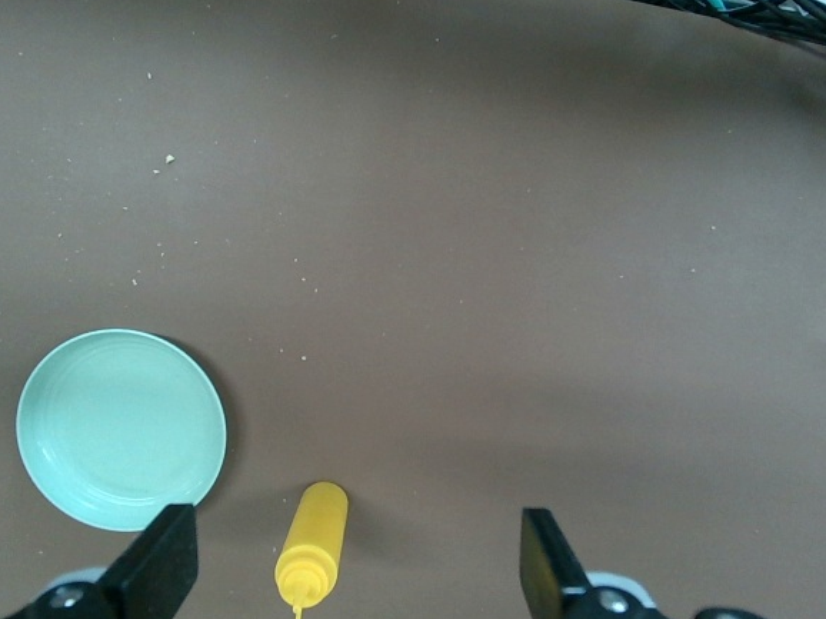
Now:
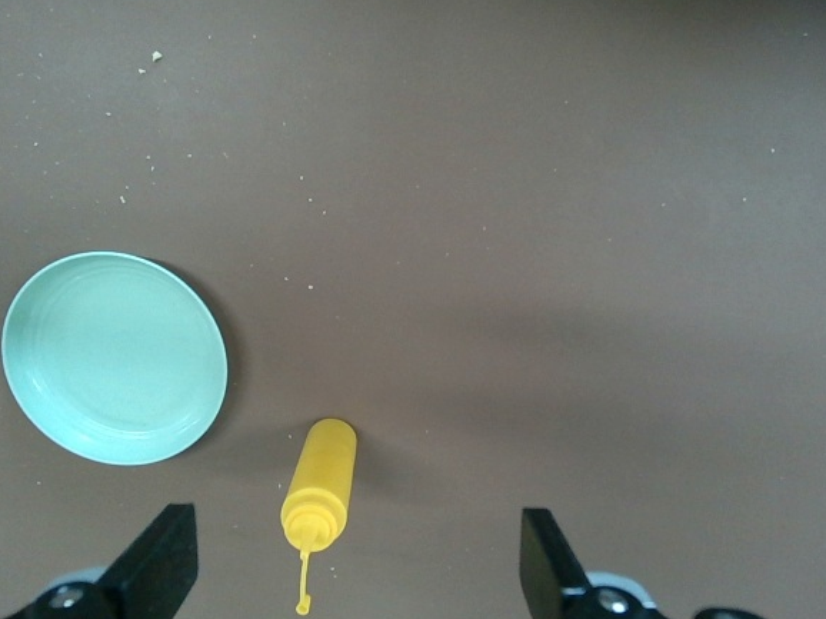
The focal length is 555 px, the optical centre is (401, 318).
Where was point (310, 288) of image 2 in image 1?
[303, 358]
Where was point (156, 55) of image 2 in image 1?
[169, 158]
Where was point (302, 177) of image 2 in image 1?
[296, 260]
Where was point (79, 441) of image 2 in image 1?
[83, 508]
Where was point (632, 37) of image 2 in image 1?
[582, 135]
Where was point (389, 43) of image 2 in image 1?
[372, 144]
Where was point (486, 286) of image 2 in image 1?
[465, 354]
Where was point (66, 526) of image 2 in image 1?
hidden
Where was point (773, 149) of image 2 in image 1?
[714, 226]
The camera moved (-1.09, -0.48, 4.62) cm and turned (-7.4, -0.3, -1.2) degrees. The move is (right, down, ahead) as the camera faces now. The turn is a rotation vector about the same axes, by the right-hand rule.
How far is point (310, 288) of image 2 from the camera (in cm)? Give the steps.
Match in image 1: (303, 358)
Lens distortion: small
With the camera's turn undone = (303, 358) rotated by (7.4, 0.3, 1.2) degrees = (306, 284)
Disparity in x = 306 − 310 = -4 px, too small to triangulate
Estimated depth ≈ 50.1 cm
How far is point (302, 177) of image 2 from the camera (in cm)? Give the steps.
Match in image 1: (296, 260)
Lens distortion: small
With the camera's turn undone = (296, 260) rotated by (7.4, 0.3, 1.2) degrees = (299, 184)
Disparity in y = 184 − 177 = 7 px, too small to triangulate
Estimated depth ≈ 47.9 cm
